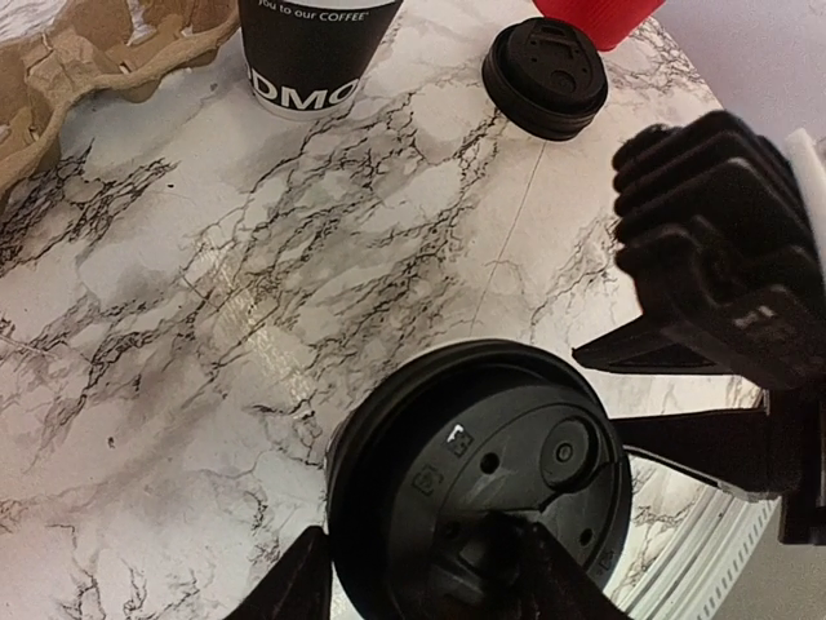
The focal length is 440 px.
> Suppose the round black lid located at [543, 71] is pushed on its right side, camera view. Does it slide toward the brown cardboard carrier?
a) yes
b) no
a
> Reading the picture like a line of English text, which of the brown cardboard carrier or the red cup would you reach last?
a) the red cup
b) the brown cardboard carrier
a
> Suppose someone stood far beyond both objects, looking straight back toward the camera. Which would be nearer to them, the red cup or the brown cardboard carrier?
a) the red cup
b) the brown cardboard carrier
a
> Relative to the round black lid, does the gripper go toward or away from it when sliding slightly left in the camera's view?
a) away from
b) toward
a
> After a quarter turn to the left, which edge would the red cup be closer to, the bottom or top?
a) bottom
b) top
b
> Relative to the round black lid, does the brown cardboard carrier belong to the foreground or the background of the shot?
a) the foreground
b) the background
a
